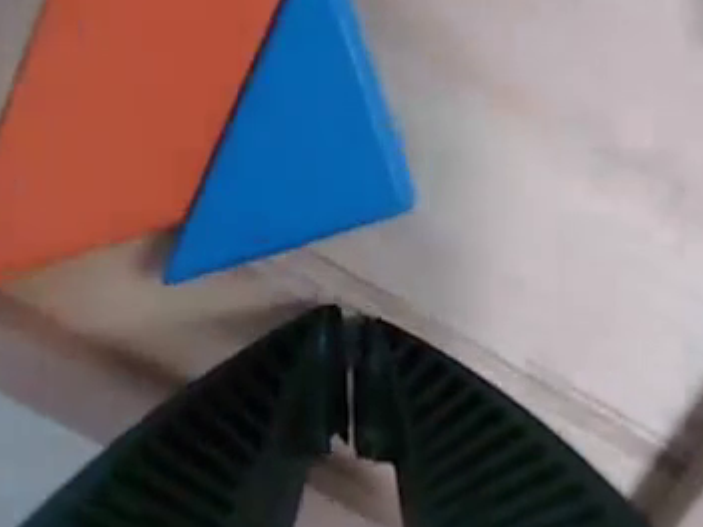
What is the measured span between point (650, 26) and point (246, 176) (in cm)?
5.7

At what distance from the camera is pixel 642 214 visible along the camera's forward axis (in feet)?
0.410

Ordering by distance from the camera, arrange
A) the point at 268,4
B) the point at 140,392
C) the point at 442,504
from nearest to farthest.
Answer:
the point at 442,504
the point at 268,4
the point at 140,392

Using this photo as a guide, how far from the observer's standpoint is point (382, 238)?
0.428 feet

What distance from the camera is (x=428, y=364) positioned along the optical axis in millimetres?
115

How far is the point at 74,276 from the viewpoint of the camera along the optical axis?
137mm

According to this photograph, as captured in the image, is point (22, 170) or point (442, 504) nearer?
point (442, 504)

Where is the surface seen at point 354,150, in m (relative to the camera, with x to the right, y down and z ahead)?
(0.000, -0.015, 0.121)

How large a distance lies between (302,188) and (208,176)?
0.013m

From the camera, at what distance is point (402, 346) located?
0.387 ft

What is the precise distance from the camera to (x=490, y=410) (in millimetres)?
108

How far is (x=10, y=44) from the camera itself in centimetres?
12.6

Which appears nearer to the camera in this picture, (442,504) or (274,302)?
(442,504)

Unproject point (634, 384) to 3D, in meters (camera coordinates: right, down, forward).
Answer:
(0.041, 0.017, 0.132)

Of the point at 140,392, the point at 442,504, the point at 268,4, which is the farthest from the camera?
the point at 140,392

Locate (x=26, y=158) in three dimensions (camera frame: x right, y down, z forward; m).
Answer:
(-0.046, -0.015, 0.129)

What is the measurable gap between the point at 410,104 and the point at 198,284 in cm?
4.1

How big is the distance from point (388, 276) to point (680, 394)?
4.5 cm

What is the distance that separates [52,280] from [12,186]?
0.053ft

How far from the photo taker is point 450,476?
100 millimetres

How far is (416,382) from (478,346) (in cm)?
2.3

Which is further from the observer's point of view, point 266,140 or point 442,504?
point 266,140

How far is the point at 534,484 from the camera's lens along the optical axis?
98mm
